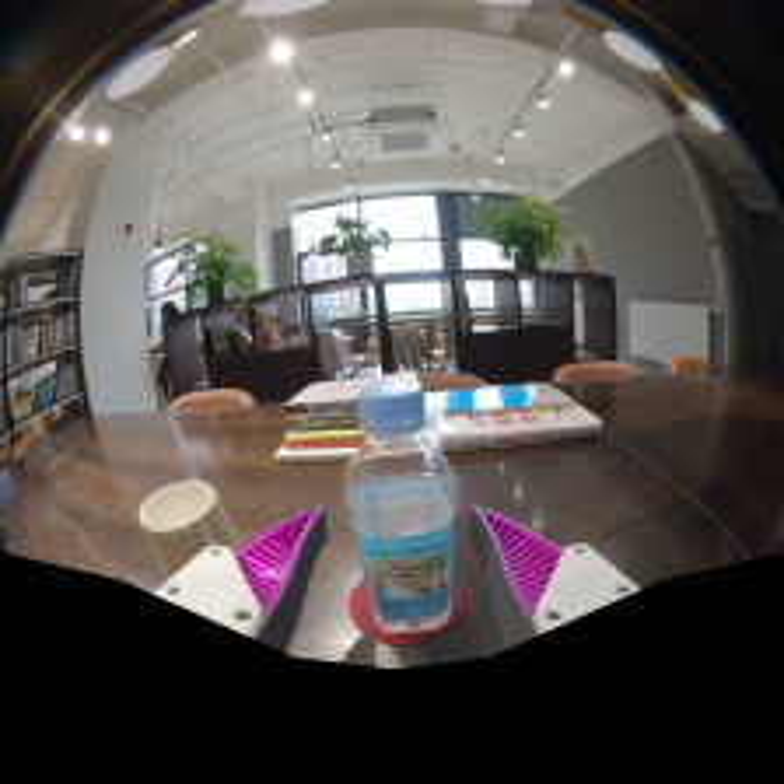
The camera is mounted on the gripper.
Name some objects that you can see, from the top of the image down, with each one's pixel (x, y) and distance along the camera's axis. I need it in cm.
- green potted plant: [530, 232]; 150.6 cm
- green potted plant: [351, 239]; 169.9 cm
- green potted plant: [211, 267]; 152.0 cm
- dark wooden shelf divider: [558, 313]; 171.2 cm
- orange chair: [586, 372]; 84.2 cm
- orange chair: [432, 383]; 87.7 cm
- book: [495, 397]; 60.3 cm
- book: [320, 397]; 55.4 cm
- orange chair: [201, 400]; 91.3 cm
- book: [498, 428]; 45.3 cm
- clear plastic water bottle: [400, 491]; 13.4 cm
- white cup: [180, 523]; 18.5 cm
- red round coaster: [358, 600]; 19.7 cm

